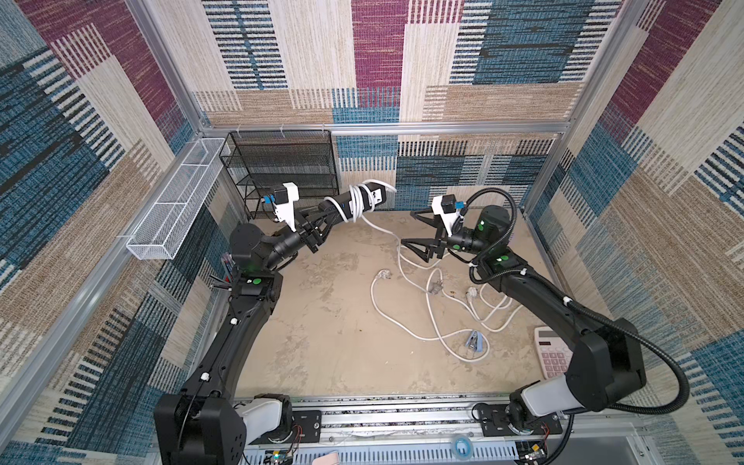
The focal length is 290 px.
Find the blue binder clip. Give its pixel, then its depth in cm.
(475, 341), 86.5 cm
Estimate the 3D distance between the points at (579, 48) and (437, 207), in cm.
64.4
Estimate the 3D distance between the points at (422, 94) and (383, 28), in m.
0.211
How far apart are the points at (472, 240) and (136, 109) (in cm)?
85.7
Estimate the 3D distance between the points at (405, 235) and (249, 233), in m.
0.717
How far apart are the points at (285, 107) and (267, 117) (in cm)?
7.3
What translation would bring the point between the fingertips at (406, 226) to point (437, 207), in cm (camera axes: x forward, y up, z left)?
-9.1, 3.7, -5.6
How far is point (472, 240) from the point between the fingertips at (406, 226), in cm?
15.6
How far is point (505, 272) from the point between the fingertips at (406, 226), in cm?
24.5
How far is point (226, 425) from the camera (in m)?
0.396
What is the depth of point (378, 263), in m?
1.085
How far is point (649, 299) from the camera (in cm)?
71.4
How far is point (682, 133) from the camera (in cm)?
62.2
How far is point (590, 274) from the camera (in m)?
0.914
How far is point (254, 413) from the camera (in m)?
0.544
